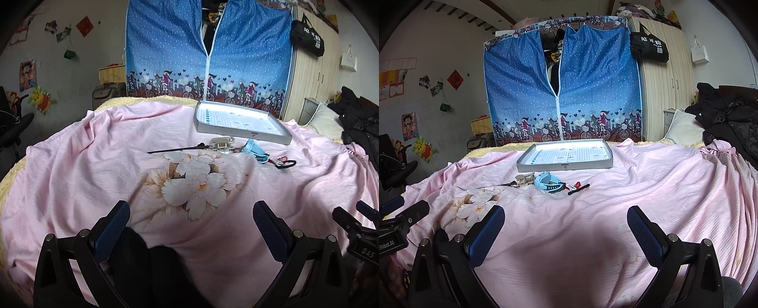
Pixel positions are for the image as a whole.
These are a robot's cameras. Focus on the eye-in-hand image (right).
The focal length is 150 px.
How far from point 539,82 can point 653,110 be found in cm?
110.3

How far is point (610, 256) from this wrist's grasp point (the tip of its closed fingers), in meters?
0.126

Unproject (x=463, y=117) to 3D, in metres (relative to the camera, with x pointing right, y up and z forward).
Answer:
(-1.875, 0.853, 2.067)

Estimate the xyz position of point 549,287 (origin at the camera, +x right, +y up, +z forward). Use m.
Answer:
(-0.023, -0.165, 0.144)

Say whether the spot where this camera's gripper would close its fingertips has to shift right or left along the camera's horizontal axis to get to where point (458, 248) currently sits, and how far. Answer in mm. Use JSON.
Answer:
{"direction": "left", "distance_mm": 58}

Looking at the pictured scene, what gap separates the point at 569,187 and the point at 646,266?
27.7 centimetres

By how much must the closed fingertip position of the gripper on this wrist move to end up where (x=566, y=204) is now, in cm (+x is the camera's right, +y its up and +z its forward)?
(-0.2, -4.5, 16.4)

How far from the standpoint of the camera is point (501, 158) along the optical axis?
1.979 feet

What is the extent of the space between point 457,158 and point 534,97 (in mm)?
1830

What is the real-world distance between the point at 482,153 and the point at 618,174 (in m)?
0.750

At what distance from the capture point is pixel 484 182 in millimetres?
412

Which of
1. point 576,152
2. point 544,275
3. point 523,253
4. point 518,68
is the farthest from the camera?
point 518,68

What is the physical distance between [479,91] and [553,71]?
2183 millimetres

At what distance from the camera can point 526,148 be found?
0.760 metres

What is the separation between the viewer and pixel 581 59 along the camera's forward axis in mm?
1045

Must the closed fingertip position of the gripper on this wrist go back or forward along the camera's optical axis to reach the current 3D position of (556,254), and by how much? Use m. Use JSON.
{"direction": "forward", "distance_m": 0.066}

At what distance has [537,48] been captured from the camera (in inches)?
40.88

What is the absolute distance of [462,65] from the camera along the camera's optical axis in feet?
5.820

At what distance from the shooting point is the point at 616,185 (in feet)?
1.208

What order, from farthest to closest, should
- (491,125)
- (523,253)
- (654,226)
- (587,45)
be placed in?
(491,125)
(587,45)
(523,253)
(654,226)

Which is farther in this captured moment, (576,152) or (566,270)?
(576,152)

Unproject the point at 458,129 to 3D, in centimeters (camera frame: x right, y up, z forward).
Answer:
(-189.3, 61.6, 197.3)

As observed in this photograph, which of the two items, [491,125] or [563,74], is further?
[491,125]

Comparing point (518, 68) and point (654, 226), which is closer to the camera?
point (654, 226)

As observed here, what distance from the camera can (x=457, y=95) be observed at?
185.8cm

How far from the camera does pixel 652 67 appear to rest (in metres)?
0.981

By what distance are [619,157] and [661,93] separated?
113.9cm
